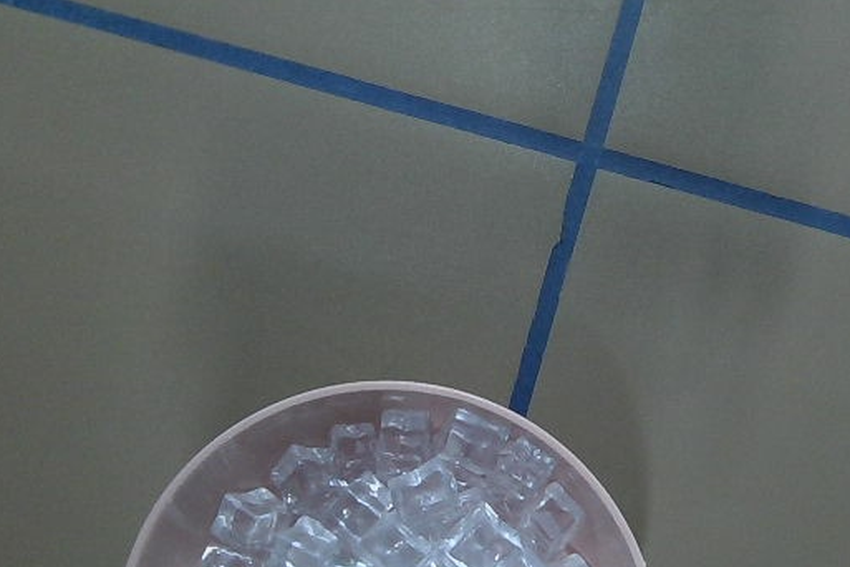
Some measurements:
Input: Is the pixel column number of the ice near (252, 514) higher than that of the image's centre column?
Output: No.
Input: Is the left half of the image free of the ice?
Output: No.
